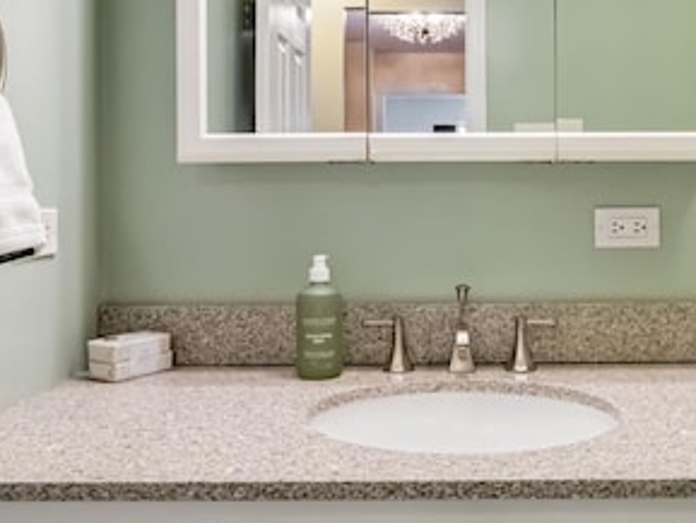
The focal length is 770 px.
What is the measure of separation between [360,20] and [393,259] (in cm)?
44

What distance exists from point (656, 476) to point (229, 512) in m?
0.46

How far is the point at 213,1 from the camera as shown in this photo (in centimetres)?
138

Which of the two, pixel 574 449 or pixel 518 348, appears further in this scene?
pixel 518 348

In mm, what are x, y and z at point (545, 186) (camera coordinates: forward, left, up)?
(1385, -370, 139)

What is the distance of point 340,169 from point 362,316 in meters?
0.27

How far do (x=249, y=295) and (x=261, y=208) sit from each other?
163 mm

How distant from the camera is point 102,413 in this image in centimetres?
117

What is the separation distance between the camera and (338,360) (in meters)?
1.35

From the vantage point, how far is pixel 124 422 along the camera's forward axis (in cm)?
111

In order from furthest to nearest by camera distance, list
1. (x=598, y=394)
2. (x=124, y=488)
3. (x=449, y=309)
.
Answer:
(x=449, y=309) > (x=598, y=394) > (x=124, y=488)

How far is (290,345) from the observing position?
1444 mm

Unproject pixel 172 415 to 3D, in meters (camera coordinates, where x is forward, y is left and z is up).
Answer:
(1.13, 0.24, -0.21)

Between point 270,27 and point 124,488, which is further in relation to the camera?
point 270,27

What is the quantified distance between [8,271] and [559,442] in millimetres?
870

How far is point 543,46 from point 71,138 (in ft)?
2.74

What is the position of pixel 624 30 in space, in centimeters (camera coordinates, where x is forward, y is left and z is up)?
(129, -50, 41)

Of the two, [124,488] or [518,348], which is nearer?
[124,488]

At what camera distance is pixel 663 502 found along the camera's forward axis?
2.69ft

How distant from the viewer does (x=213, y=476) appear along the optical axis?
88 centimetres

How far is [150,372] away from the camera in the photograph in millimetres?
1408

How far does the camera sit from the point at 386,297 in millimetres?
1440

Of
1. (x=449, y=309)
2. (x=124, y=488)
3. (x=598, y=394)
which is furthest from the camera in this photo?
(x=449, y=309)
